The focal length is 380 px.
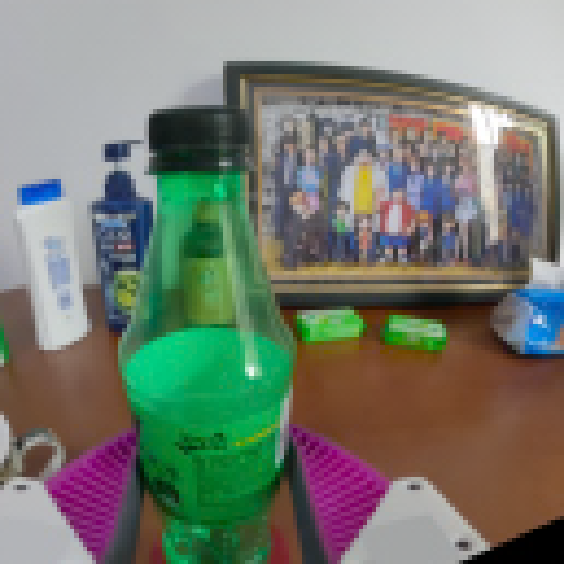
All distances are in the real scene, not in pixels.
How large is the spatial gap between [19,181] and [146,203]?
0.321 metres

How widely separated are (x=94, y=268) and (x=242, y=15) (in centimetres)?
49.4

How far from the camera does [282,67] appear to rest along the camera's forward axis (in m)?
0.473

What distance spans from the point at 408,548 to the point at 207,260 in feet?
0.310

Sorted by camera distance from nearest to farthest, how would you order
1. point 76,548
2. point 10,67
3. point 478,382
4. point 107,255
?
point 76,548 < point 478,382 < point 107,255 < point 10,67

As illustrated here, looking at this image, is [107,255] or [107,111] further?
[107,111]

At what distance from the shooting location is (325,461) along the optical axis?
0.405 ft

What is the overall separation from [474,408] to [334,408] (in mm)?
154

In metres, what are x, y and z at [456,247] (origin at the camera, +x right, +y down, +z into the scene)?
(0.285, -0.055, 0.571)

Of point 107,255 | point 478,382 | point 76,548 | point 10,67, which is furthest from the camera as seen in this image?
point 10,67

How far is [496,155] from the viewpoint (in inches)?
21.71

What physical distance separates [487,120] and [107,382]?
2.239 feet

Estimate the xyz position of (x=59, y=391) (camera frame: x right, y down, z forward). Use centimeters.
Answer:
(-22.8, 11.6, 33.8)

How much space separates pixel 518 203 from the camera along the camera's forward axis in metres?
0.574

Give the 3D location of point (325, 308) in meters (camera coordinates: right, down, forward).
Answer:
(0.065, 0.038, 0.558)

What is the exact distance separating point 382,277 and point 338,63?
0.342 metres

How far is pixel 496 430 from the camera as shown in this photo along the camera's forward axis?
1.027 feet

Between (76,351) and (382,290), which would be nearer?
(76,351)

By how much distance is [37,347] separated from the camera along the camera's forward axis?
16.19 inches

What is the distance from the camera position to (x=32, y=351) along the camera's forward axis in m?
0.401

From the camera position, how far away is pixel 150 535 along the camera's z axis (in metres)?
0.207

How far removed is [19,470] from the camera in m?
0.164

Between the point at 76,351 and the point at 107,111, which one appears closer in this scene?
the point at 76,351
